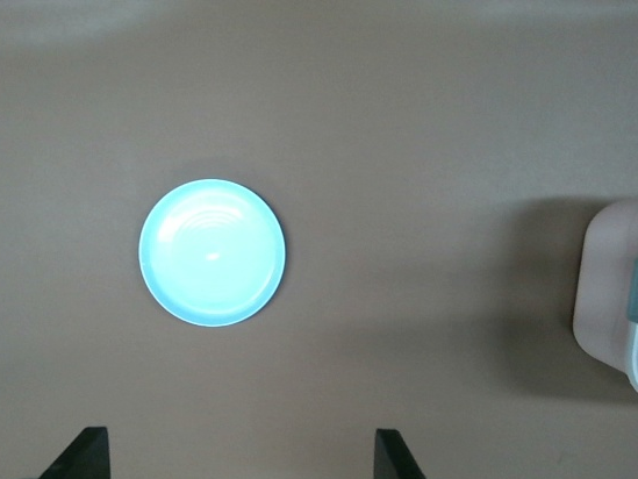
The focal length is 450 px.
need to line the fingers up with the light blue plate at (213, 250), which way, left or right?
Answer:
Left.
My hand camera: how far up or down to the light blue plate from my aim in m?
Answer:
That's 0.068 metres up, gripper frame.
